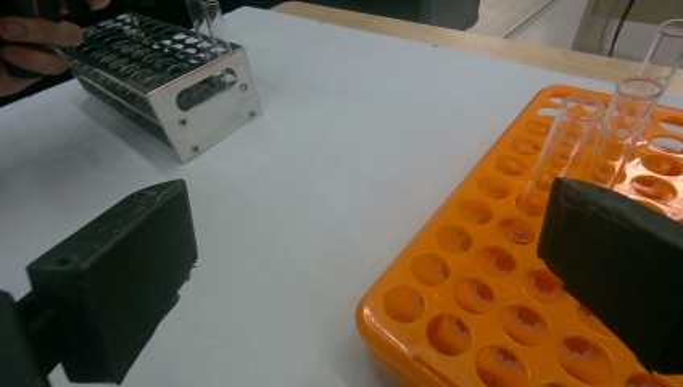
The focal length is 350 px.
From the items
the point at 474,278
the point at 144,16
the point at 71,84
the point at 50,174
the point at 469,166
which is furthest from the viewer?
the point at 71,84

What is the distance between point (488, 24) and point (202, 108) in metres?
2.259

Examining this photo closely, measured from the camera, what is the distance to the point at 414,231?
245mm

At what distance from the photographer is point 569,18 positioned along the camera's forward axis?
2.051 m

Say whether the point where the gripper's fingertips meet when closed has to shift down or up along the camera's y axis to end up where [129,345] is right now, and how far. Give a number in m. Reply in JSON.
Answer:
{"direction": "down", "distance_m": 0.022}

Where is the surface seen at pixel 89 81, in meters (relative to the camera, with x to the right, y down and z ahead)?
(-0.288, -0.128, 0.397)

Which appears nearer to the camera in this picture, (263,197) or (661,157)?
(661,157)

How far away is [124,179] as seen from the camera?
1.061ft

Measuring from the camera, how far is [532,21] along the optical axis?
207.0 cm

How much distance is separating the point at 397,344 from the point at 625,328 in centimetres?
9.3

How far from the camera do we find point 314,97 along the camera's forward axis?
1.272 feet

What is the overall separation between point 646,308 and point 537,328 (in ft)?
0.310

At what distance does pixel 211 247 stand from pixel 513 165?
212mm

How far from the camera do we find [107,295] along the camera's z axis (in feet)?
0.192

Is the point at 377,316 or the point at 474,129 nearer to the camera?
the point at 377,316

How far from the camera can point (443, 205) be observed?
196 mm

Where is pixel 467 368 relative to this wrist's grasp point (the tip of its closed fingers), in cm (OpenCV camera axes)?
(4.1, 6.2, 2.3)

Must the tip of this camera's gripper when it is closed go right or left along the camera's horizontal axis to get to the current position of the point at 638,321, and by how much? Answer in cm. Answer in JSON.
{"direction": "right", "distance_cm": 4.6}

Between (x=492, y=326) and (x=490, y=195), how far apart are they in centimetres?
7.9

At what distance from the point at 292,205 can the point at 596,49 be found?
5.043ft

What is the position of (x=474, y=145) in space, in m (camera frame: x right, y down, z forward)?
(0.115, -0.041, 0.301)

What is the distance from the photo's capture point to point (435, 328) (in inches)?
5.96

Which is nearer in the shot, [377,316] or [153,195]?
[153,195]

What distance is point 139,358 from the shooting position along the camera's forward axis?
20.3 centimetres

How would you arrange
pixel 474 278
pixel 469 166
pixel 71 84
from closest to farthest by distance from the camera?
1. pixel 474 278
2. pixel 469 166
3. pixel 71 84

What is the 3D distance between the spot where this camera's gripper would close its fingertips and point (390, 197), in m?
0.161

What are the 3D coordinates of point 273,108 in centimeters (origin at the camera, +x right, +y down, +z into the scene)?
(-7.4, -9.2, 38.1)
